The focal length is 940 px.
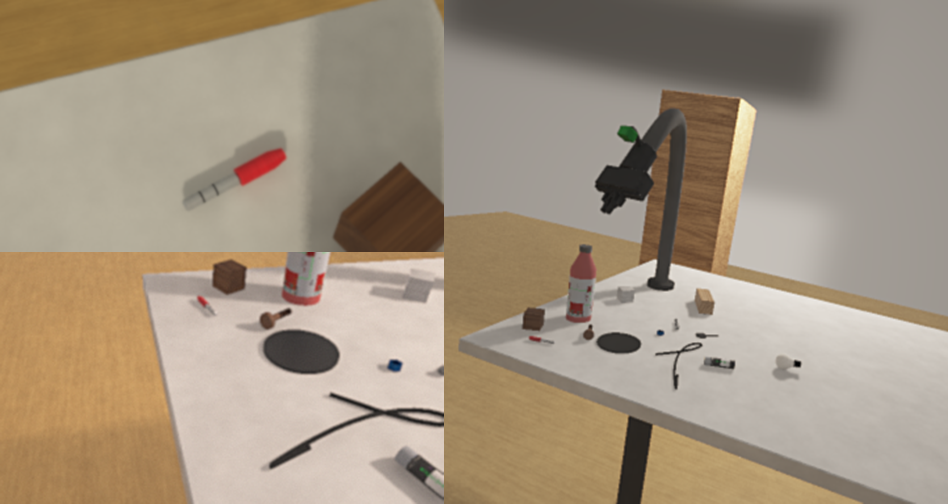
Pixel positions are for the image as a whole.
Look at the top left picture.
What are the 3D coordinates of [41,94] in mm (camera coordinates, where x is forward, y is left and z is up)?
(480, 92, 16)

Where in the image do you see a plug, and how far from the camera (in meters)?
(238, 177), 0.454 meters

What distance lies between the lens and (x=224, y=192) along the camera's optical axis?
459mm

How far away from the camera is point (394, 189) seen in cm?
42.0

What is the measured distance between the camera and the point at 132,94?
480 mm

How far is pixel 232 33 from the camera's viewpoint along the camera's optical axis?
148.2 centimetres

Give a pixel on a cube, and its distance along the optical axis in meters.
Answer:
[394, 228], 0.413 meters

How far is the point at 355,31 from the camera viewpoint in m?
0.496

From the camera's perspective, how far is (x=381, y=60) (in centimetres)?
48.9

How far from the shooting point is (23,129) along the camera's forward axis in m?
0.472

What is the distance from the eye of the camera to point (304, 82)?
1.586 feet
